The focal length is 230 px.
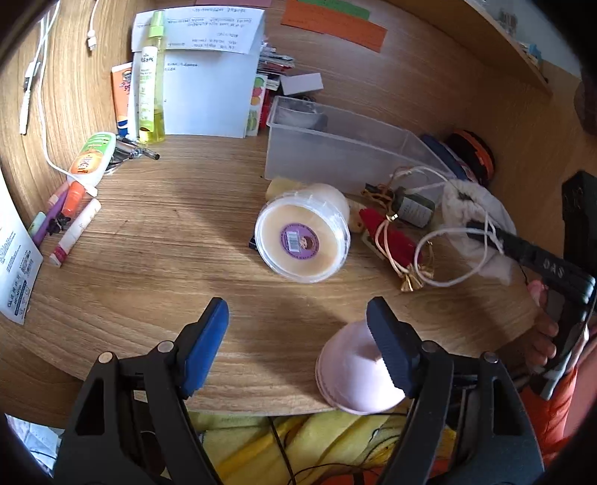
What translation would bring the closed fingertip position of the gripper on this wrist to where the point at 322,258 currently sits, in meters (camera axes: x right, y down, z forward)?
(0.016, -0.024, 0.025)

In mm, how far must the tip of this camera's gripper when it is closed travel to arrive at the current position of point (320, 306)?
47

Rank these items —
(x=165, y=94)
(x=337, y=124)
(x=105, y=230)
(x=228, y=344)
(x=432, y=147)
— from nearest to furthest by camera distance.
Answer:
(x=228, y=344), (x=105, y=230), (x=165, y=94), (x=337, y=124), (x=432, y=147)

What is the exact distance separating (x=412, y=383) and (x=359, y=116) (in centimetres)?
39.4

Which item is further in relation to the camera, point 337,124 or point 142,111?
point 337,124

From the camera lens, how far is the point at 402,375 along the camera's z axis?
66 mm

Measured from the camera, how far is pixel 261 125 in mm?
350

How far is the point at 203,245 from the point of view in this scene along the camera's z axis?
185mm

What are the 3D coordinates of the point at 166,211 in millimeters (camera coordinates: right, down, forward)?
(-132, -31, 200)

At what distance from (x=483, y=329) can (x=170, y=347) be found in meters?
0.289

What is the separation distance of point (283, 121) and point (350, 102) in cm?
18.3

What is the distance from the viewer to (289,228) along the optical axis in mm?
154

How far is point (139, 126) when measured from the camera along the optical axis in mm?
261

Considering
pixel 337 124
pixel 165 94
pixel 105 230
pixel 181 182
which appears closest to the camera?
pixel 105 230

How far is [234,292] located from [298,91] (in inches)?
13.85

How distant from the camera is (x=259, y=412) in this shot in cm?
11.0

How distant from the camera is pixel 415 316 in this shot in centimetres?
18.3

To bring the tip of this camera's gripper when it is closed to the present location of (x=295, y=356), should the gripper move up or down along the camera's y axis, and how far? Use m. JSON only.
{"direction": "down", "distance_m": 0.041}

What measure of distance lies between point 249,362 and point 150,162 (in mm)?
277

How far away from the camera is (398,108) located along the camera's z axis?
436 mm

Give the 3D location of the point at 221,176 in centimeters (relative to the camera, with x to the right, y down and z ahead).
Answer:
(-9.5, -8.0, 25.8)

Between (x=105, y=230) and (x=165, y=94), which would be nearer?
(x=105, y=230)

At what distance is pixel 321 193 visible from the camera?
167 mm

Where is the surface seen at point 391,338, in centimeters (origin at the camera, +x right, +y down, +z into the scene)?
(3.7, 3.8, 8.1)

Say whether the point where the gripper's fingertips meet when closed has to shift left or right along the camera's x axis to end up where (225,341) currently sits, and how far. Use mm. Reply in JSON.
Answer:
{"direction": "left", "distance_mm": 49}

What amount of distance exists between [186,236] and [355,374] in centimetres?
17.1

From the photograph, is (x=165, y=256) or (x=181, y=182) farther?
(x=181, y=182)
